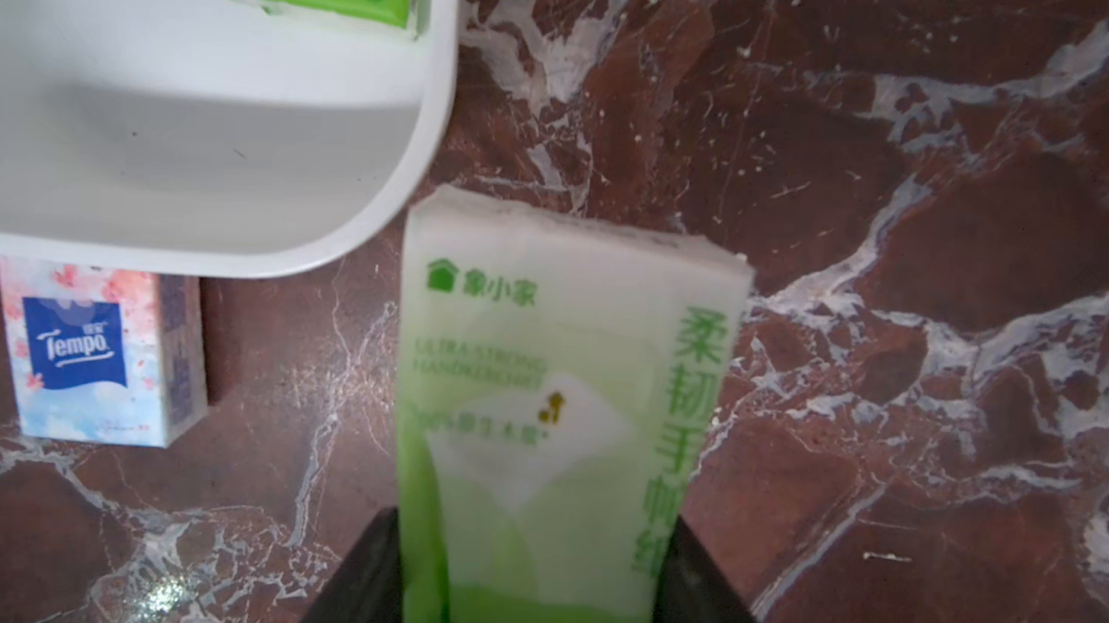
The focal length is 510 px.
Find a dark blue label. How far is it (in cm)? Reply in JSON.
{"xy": [75, 332], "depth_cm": 16.8}
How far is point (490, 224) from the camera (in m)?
0.073
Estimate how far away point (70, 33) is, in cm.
17.5
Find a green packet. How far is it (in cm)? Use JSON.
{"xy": [568, 329], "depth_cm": 7.5}
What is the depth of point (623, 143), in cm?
17.8
